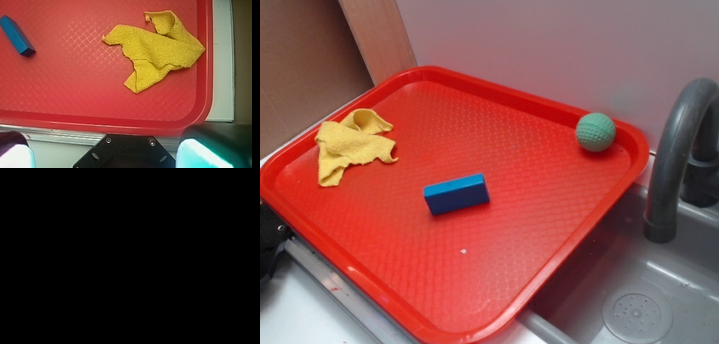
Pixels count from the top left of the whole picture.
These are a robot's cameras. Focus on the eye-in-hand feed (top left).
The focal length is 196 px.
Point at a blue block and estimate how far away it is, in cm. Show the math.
Position in the image: (16, 36)
Edges: (1, 16), (30, 56)
Apparent span = √((30 − 1)² + (56 − 16)²) = 49 px
Actual span ≈ 6.7 cm
Distance from the camera = focal length × actual span ÷ apparent span = 196 × 6.7 ÷ 49 = 26.8 cm
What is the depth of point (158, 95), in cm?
27.6
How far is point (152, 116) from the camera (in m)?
0.27
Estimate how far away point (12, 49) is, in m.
0.29
